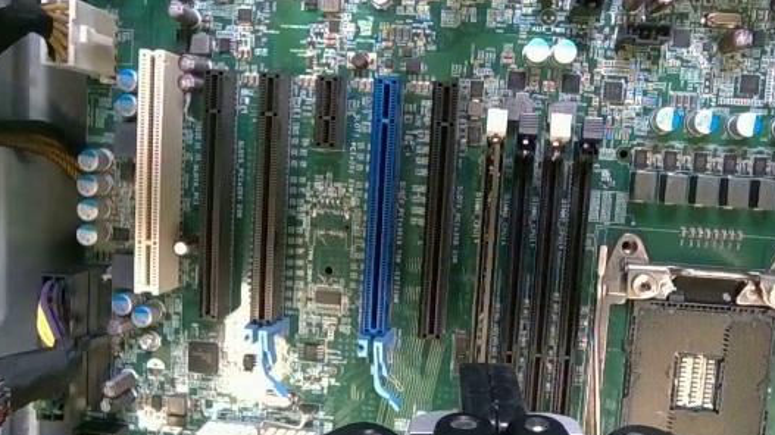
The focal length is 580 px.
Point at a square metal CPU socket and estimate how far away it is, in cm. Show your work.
Position in the image: (697, 357)
Edge pixels: (628, 373), (768, 385)
Size in pixels = √((768 - 628)² + (385 - 373)²) = 141 px
Actual size ≈ 4.9 cm
Depth = focal length · actual size / size in pixels = 580 · 4.9 / 141 = 20.2 cm
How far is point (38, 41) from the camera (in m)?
0.195
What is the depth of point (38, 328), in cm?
18.8
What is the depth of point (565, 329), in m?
0.206
